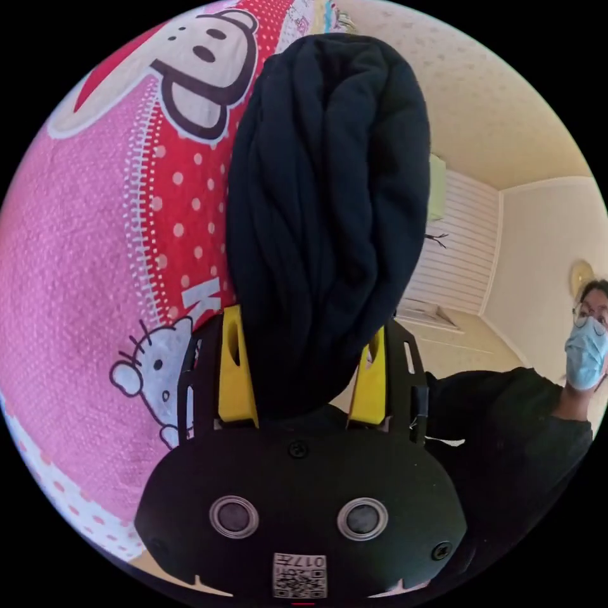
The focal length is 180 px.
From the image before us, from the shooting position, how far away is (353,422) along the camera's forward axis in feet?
0.202

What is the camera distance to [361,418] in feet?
0.199

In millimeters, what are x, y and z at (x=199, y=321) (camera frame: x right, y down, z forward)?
(-78, 7, 118)

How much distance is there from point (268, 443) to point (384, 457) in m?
0.037

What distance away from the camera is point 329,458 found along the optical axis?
0.143 feet

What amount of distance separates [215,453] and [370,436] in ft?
0.167

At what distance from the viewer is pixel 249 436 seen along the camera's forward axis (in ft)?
0.160

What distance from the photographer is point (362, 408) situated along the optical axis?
6.4 cm

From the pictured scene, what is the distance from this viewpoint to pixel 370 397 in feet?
0.221

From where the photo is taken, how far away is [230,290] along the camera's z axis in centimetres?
14.7

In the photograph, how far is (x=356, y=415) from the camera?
0.203ft

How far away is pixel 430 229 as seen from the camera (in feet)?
7.184

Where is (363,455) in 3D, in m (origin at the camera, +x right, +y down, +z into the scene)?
(0.018, 0.045, 0.043)

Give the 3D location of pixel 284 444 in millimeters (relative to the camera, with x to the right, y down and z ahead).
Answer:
(-7, 42, 47)
